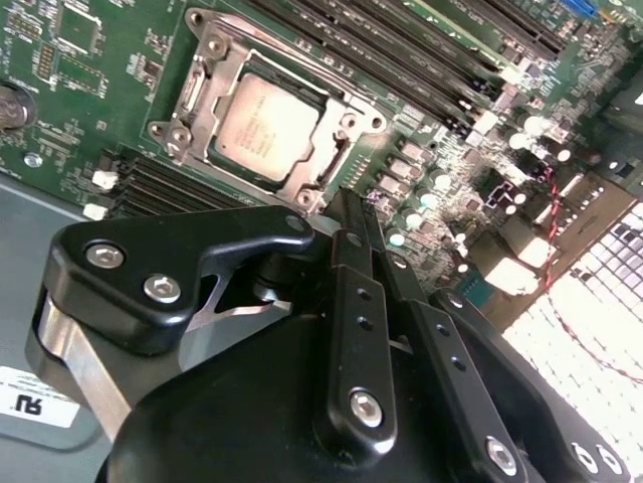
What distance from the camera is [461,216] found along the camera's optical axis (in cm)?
22.4

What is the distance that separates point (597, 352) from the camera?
171 millimetres

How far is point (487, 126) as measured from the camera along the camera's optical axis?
0.598 feet

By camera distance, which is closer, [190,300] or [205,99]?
[190,300]

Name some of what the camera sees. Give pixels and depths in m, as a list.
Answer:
- cpu cover (215, 62): 0.177 m

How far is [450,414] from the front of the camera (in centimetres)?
7.1

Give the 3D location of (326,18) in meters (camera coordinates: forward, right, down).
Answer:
(0.172, 0.002, -0.096)

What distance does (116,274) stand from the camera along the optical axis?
0.07 m

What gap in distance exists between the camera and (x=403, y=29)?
17.4 cm

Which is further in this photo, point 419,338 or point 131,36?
point 131,36

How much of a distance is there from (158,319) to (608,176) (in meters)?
0.22

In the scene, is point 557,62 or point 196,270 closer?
point 196,270

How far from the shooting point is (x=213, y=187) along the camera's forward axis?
0.701 feet

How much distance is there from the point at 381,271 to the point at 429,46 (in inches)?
4.62

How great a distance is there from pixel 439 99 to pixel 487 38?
32mm

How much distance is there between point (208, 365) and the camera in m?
0.07

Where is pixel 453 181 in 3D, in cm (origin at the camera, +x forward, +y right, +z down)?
(21.5, 7.2, -3.1)

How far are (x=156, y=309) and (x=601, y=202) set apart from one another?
0.22 m
